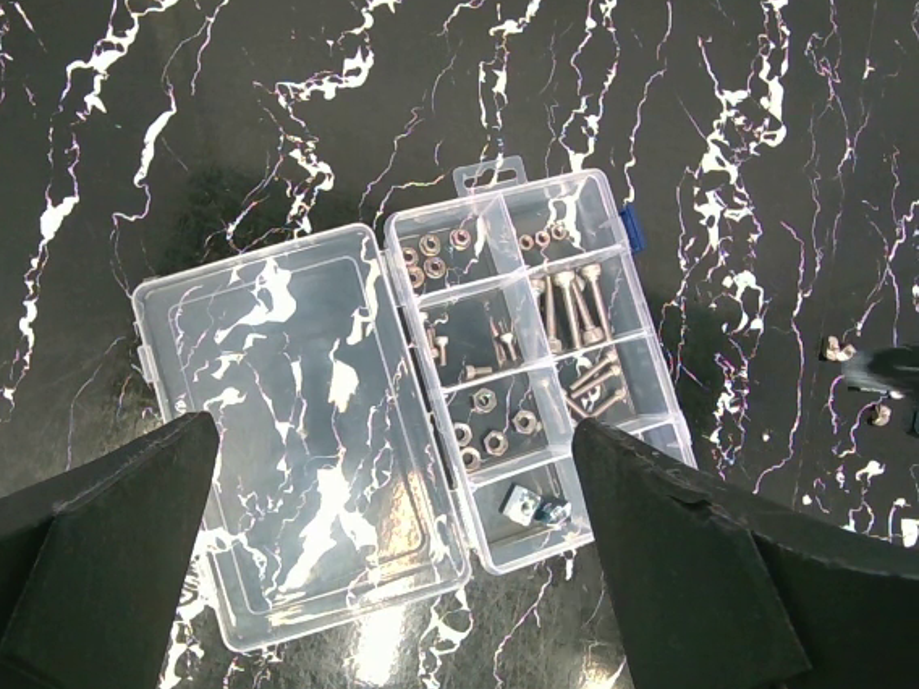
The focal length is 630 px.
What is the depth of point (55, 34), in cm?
35.4
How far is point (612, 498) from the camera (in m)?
0.127
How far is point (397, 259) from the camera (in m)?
0.337
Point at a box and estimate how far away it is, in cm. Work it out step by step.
Pixel: (342, 518)
Edges: (358, 225), (468, 575)
Span in the image = √((468 − 358)² + (575 − 225)²) = 367 px
Real span ≈ 21.1 cm
Depth = focal length × real span ÷ span in the image = 630 × 21.1 ÷ 367 = 36.2 cm
